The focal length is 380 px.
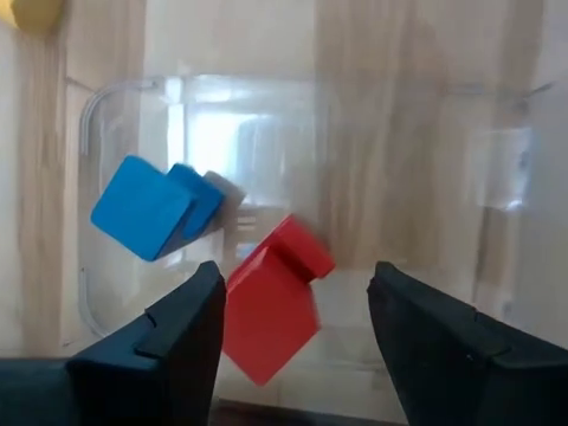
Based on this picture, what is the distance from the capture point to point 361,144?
19.1 cm

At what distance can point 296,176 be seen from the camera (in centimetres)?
19.4

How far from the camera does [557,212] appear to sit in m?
0.190

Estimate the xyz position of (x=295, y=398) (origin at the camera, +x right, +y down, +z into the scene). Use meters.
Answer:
(0.006, 0.099, 0.204)

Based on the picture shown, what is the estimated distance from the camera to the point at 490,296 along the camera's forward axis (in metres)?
0.194

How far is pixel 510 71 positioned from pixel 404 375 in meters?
0.164

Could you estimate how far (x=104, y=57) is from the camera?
0.643 feet

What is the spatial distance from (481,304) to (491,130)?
0.085 metres

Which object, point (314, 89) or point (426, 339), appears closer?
point (426, 339)

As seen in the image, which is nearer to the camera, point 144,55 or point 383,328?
point 383,328

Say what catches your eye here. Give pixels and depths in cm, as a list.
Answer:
- red block [275, 301]: 15.1 cm
- blue block [156, 212]: 13.6 cm

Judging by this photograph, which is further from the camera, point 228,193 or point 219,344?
point 228,193

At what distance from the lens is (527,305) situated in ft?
0.636

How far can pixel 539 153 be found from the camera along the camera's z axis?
188mm

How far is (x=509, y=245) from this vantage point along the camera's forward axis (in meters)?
0.192

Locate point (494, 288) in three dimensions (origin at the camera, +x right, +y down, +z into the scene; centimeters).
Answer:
(10.3, 3.7, 19.4)

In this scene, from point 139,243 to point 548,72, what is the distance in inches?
7.78

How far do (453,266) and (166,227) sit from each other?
0.140m
